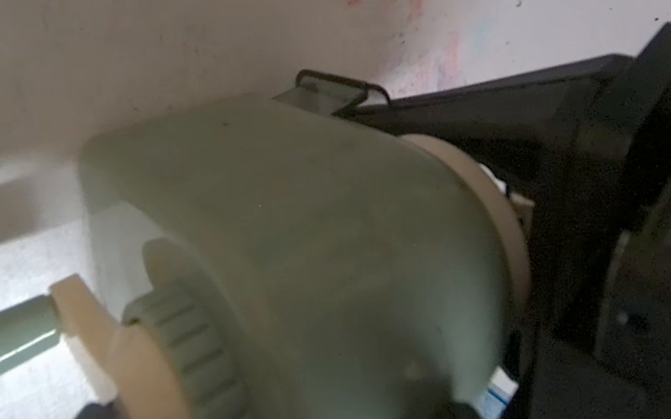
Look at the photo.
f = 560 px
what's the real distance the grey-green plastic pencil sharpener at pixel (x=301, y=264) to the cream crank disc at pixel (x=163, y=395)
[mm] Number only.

26

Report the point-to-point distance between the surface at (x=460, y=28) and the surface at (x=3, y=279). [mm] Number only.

169

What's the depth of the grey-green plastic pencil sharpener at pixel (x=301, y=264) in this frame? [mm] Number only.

87

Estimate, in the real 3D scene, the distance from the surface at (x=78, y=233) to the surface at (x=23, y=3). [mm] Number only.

53

